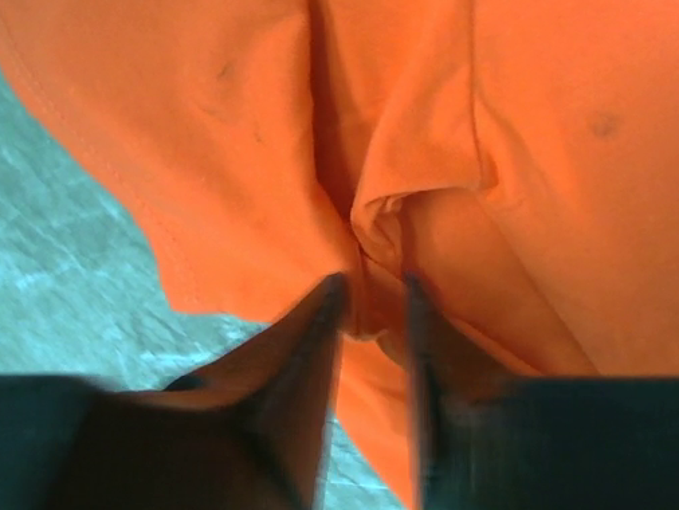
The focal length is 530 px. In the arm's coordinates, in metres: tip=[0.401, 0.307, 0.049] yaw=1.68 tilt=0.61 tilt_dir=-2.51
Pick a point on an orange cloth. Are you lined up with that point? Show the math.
Orange cloth: pixel (538, 105)
Going straight down, the gripper lands at: (380, 277)
Gap right in the image ≈ 0.040 m
Gap up in the image ≈ 0.049 m
Image right, in the arm's axes = (cos(yaw), sin(yaw)) = (cos(1.68), sin(1.68)) = (-0.109, 0.994)
Image up, in the arm's axes = (-sin(yaw), cos(yaw)) = (-0.994, -0.109)
Move = gap right · image right + gap up · image up = 0.040 · (-0.109, 0.994) + 0.049 · (-0.994, -0.109) = (-0.053, 0.034) m
Target = tip + move = (0.401, 0.307) + (-0.053, 0.034) = (0.348, 0.341) m
Length of the move = √((-0.053)² + 0.034²) = 0.063 m
Lined up (within 0.02 m)? 0.063 ≥ 0.02, so no
